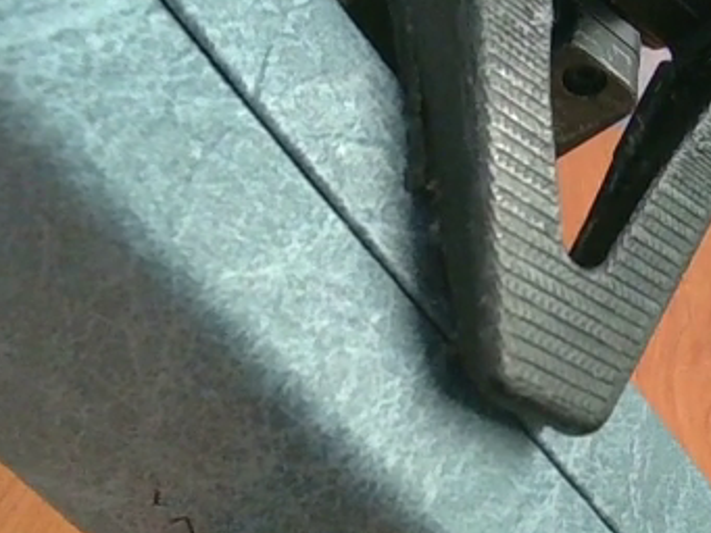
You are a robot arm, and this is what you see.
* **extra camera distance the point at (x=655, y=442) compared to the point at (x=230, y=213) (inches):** 1
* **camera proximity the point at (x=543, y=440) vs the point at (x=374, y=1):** point at (x=543, y=440)
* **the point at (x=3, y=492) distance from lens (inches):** 13
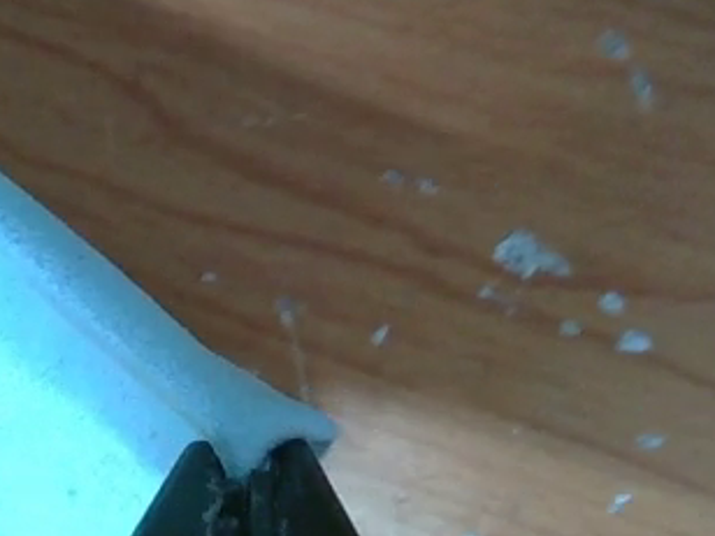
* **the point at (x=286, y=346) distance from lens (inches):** 5
